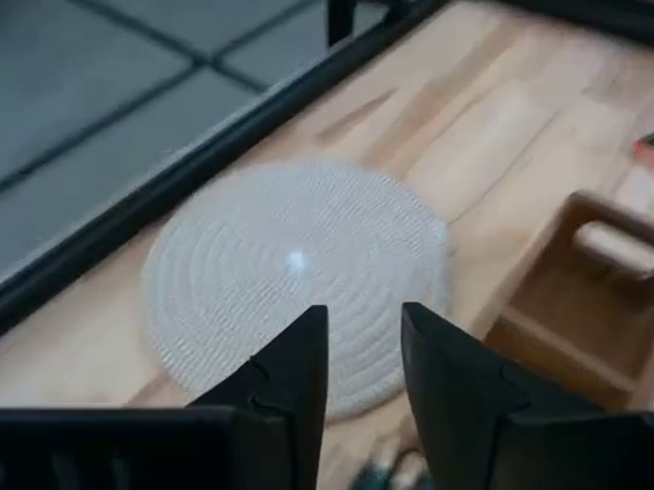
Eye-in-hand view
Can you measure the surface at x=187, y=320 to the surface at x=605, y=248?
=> ~270 mm
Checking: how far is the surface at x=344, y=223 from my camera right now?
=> ~299 mm
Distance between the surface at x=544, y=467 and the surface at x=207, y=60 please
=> ~2117 mm
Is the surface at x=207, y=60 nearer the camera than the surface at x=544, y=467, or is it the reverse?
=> the surface at x=544, y=467
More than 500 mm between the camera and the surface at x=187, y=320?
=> no
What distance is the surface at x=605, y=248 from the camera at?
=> ~287 mm
